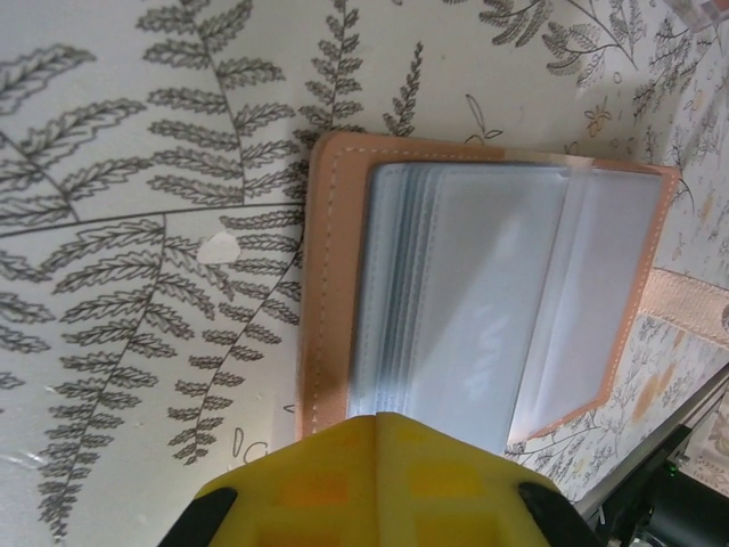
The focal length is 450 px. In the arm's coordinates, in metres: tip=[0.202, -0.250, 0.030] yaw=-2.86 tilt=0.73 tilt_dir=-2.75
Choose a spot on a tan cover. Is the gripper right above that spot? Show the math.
Tan cover: pixel (345, 158)
Spot straight below the gripper: (353, 418)
Error right in the picture ≈ 0.002 m
Error up in the picture ≈ 0.056 m
Picture right, in the arm's axes = (cos(yaw), sin(yaw)) = (cos(-2.86), sin(-2.86)) = (-0.961, -0.278)
Picture up, in the arm's axes = (-sin(yaw), cos(yaw)) = (0.278, -0.961)
Move = error right × picture right + error up × picture up = 0.002 × (-0.961, -0.278) + 0.056 × (0.278, -0.961) = (0.014, -0.054) m
Goal = tip + move = (0.202, -0.250) + (0.014, -0.054) = (0.216, -0.304) m
Length of the move = √(0.014² + (-0.054)²) = 0.056 m
Lined up (within 0.02 m)? 0.056 ≥ 0.02, so no
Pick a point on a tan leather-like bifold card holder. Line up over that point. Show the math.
Tan leather-like bifold card holder: pixel (476, 274)
Spot straight below the gripper: (353, 418)
Error right in the picture ≈ 0.034 m
Error up in the picture ≈ 0.027 m
Picture right, in the arm's axes = (cos(yaw), sin(yaw)) = (cos(-2.86), sin(-2.86)) = (-0.961, -0.278)
Picture up, in the arm's axes = (-sin(yaw), cos(yaw)) = (0.278, -0.961)
Move = error right × picture right + error up × picture up = 0.034 × (-0.961, -0.278) + 0.027 × (0.278, -0.961) = (-0.025, -0.035) m
Goal = tip + move = (0.202, -0.250) + (-0.025, -0.035) = (0.177, -0.285) m
Length of the move = √((-0.025)² + (-0.035)²) = 0.043 m
Lined up before moving (within 0.02 m)? 0.043 ≥ 0.02, so no
